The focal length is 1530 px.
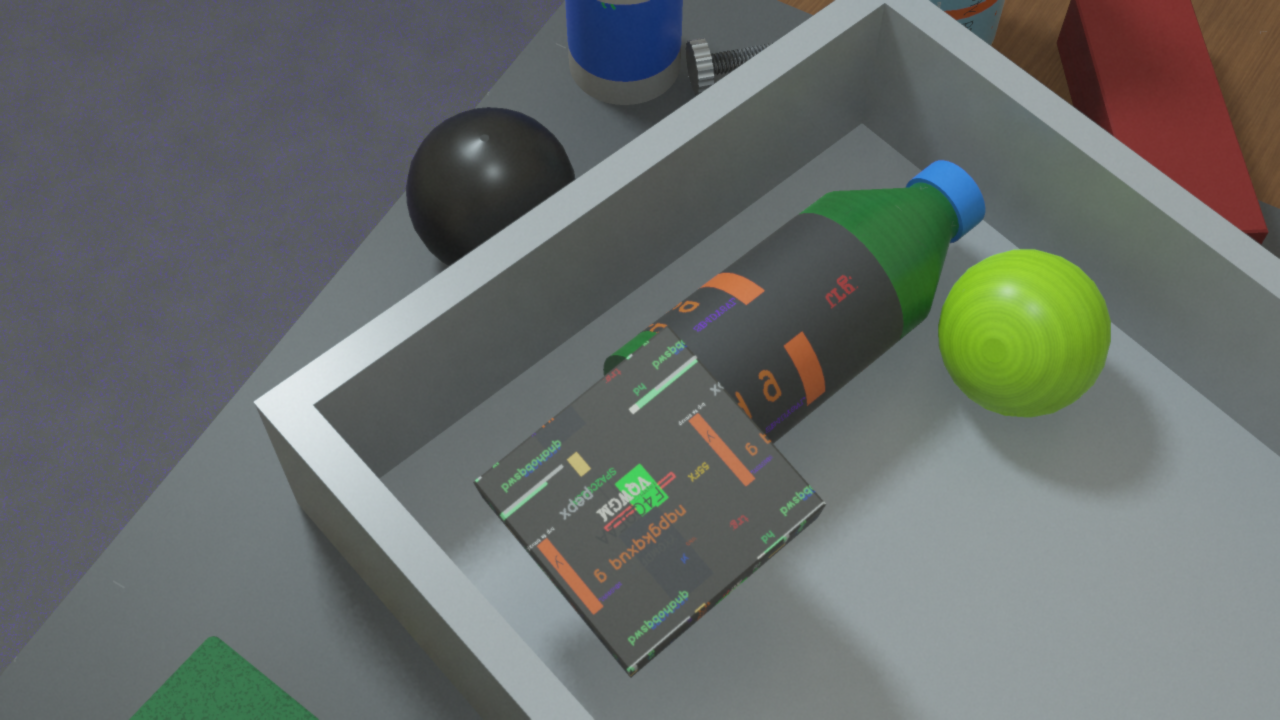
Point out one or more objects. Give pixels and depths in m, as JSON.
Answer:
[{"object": "box", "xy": [649, 499], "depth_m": 0.480}]

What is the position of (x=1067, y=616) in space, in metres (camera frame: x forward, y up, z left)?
(0.541, -0.091, -0.151)

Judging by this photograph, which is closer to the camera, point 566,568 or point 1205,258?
point 566,568

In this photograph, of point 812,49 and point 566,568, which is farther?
point 812,49

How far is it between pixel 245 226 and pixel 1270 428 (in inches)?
53.50

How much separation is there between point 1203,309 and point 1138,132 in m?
0.09

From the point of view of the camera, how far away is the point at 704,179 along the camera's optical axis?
59.2 cm

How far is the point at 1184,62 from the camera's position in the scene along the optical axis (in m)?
0.64

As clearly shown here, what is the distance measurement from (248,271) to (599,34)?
45.06 inches

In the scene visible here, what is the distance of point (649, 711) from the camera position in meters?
0.52

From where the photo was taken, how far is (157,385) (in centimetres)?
162.3

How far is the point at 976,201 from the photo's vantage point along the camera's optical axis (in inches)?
23.13

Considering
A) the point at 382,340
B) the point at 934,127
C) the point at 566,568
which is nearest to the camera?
the point at 566,568

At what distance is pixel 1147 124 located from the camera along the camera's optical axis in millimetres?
620

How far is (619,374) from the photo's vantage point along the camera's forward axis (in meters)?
0.49

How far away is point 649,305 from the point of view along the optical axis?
61.0 cm

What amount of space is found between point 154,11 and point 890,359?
1547 mm

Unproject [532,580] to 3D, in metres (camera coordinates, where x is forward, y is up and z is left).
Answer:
(0.549, -0.079, 0.039)
